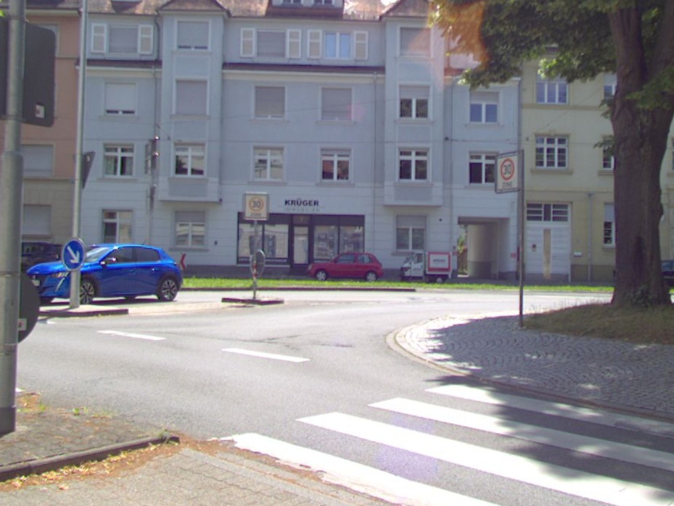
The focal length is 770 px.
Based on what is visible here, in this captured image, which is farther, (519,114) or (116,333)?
(519,114)

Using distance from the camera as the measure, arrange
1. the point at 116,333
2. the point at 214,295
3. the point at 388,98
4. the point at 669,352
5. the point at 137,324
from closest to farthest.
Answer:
1. the point at 669,352
2. the point at 116,333
3. the point at 137,324
4. the point at 214,295
5. the point at 388,98

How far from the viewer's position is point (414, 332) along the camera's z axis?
13.3 metres

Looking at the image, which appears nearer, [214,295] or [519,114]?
[214,295]

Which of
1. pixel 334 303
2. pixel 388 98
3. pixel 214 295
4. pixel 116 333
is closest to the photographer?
pixel 116 333

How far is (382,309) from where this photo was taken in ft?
60.7

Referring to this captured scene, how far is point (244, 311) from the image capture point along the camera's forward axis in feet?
54.9

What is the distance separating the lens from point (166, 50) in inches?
1549

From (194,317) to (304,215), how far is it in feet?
85.0

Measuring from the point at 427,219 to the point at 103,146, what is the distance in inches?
686

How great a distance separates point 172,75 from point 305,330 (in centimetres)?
2891

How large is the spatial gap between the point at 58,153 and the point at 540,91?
2561 cm

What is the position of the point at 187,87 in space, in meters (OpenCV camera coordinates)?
(-7.75, -8.33, 39.56)

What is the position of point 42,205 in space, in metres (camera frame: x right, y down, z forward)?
(-15.38, -2.41, 40.20)

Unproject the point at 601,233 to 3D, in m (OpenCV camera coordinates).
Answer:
(14.03, -1.02, 40.72)

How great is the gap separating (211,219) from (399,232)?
9.90 metres

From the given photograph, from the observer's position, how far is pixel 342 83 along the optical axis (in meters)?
40.4

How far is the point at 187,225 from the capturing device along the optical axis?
134 ft

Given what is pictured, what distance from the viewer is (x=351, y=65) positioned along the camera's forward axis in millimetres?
40350

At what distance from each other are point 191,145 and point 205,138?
0.79 meters

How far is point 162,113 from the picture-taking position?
39199 mm

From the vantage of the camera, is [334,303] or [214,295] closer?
[334,303]

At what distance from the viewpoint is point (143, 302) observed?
1912cm
